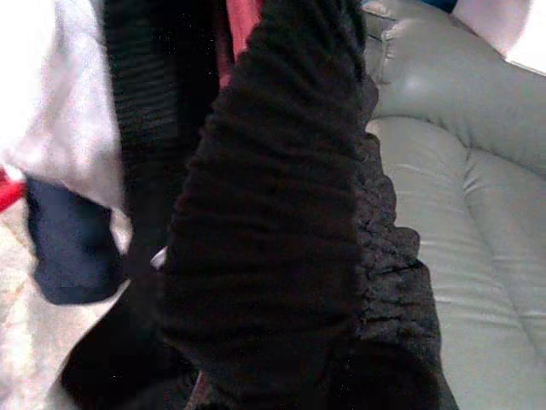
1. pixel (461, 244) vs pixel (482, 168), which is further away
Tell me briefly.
Pixel (482, 168), I'd say.
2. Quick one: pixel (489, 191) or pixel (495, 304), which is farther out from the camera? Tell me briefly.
Probably pixel (489, 191).
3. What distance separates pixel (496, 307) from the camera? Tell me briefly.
Roughly 485 mm.
